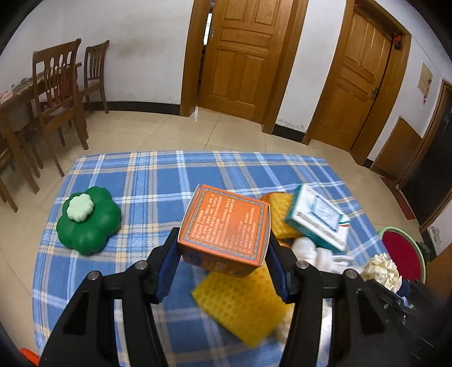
<question>relative to the orange box at pixel (225,227), is the plaid cloth at pixel (152,186) left or right in the picture?</question>
<answer>left</answer>
<question>Keeping the orange box at pixel (225,227) where it is, which way must the green flower-shaped container at pixel (87,236) be moved to reach it, right or left?</question>
<answer>right</answer>
<question>To end up at the orange box at pixel (225,227), does the plaid cloth at pixel (152,186) have to move farther from the camera or closer to it?</question>
<answer>closer</answer>
<question>Hey, can you tell me if the orange box at pixel (225,227) is narrower than 0.02 m?</question>
<answer>No.</answer>
<question>For the green flower-shaped container at pixel (87,236) to reach the plaid cloth at pixel (152,186), which depth direction relative to the camera is needed: farther or closer?</question>
<answer>farther</answer>
